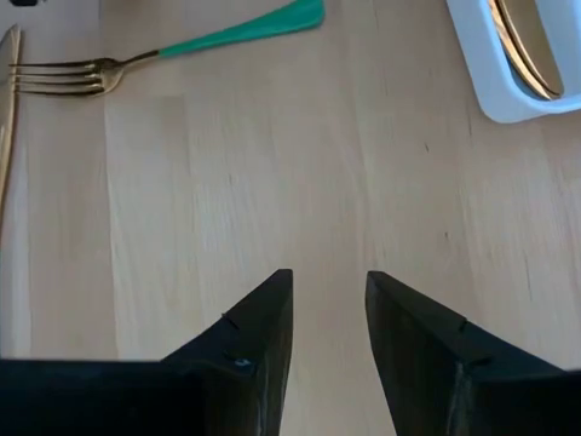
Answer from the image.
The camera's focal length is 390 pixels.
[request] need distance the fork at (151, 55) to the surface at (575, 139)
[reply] 232 mm
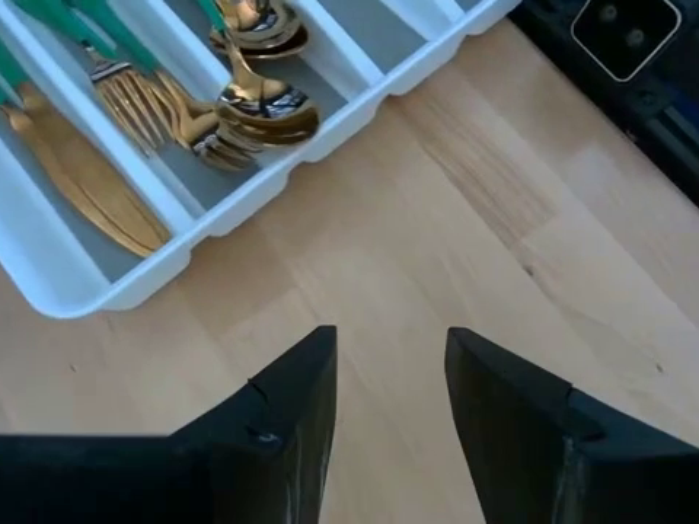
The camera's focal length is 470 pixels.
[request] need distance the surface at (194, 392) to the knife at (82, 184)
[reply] 118 mm
